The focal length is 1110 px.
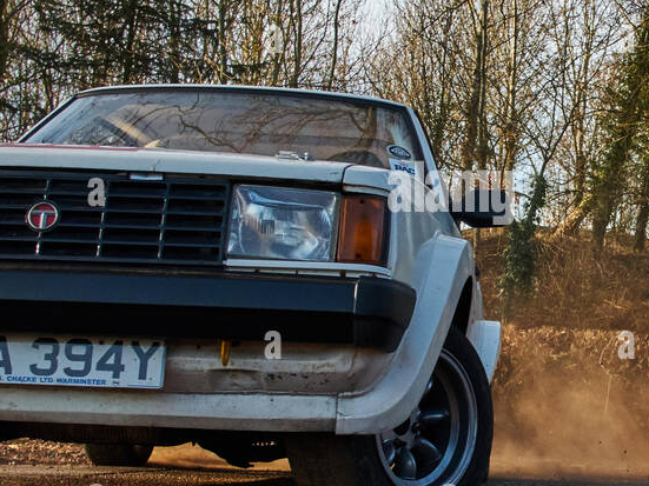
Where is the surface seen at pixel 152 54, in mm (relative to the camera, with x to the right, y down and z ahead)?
(-3854, -4279, 25865)

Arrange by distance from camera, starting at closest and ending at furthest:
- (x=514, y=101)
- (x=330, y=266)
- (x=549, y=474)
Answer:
(x=330, y=266) < (x=549, y=474) < (x=514, y=101)

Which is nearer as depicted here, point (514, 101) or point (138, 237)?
point (138, 237)

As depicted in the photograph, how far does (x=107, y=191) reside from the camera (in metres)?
4.01

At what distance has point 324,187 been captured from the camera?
3.97 meters

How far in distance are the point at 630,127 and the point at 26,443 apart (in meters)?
16.9

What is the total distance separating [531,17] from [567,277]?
260 inches

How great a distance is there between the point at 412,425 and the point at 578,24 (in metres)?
25.5

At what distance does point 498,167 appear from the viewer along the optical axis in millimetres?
26762

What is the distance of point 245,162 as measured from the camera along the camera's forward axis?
404cm

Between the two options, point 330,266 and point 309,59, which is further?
point 309,59

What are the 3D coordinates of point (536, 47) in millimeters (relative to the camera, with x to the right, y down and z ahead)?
(5341, -4931, 27610)

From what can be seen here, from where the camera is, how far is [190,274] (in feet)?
12.6

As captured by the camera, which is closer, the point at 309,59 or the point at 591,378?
the point at 591,378

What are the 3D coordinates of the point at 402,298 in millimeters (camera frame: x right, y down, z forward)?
(280, 198, 3960)

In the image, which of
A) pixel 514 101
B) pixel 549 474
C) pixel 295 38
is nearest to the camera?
pixel 549 474

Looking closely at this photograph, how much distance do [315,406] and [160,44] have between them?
2302 centimetres

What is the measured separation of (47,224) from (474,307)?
2.35m

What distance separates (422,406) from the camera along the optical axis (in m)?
4.73

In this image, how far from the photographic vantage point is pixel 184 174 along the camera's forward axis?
157 inches

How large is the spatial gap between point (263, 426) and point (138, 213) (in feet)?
2.83

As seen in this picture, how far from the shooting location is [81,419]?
13.0 feet

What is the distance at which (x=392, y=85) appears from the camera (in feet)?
94.8
